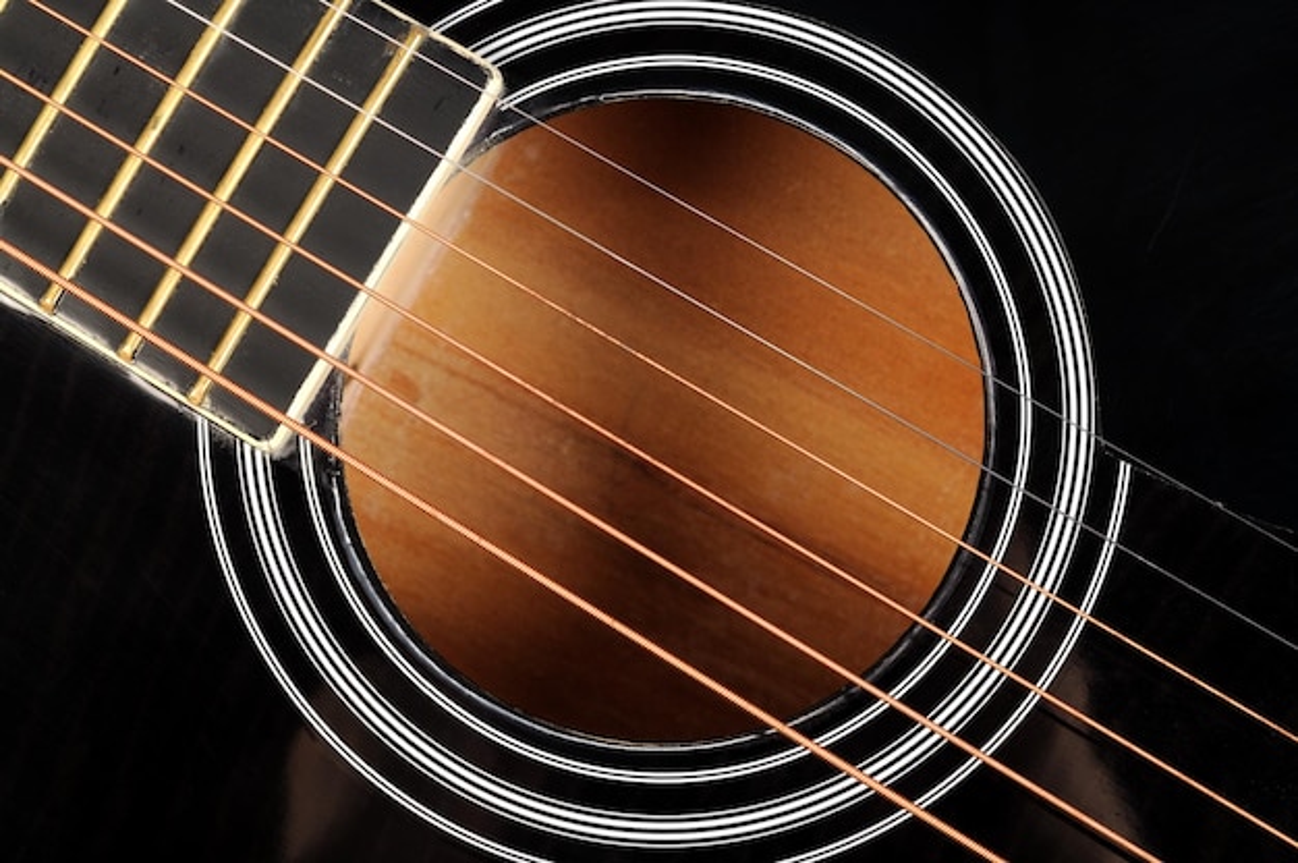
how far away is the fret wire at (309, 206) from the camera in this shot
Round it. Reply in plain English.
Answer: Relative to the camera, the fret wire at (309, 206) sits at a depth of 21cm.
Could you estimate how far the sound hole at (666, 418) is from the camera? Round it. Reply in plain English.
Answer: The z-distance from the camera to the sound hole at (666, 418) is 22cm.
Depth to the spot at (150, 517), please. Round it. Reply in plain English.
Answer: From where the picture was taken, the spot at (150, 517) is about 23cm away.
